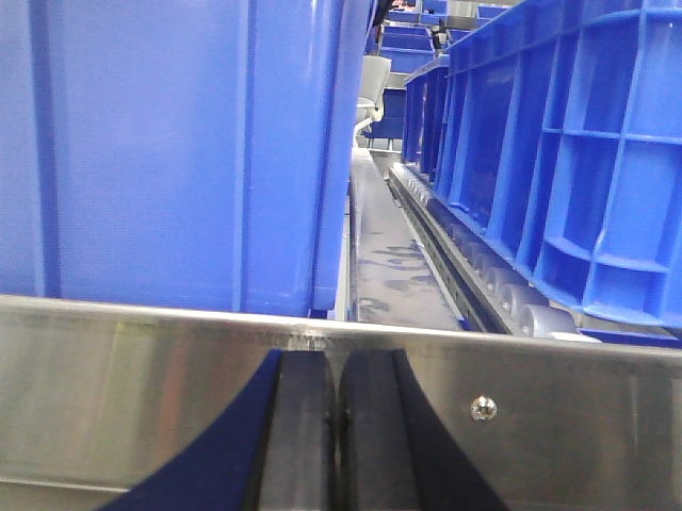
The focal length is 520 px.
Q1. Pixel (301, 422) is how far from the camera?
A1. The z-distance from the camera to pixel (301, 422) is 3.3 inches.

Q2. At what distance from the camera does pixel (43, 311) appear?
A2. Relative to the camera, pixel (43, 311) sits at a depth of 7.9 inches.

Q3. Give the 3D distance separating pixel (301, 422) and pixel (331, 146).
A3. The straight-line distance between pixel (301, 422) and pixel (331, 146) is 5.6 inches.

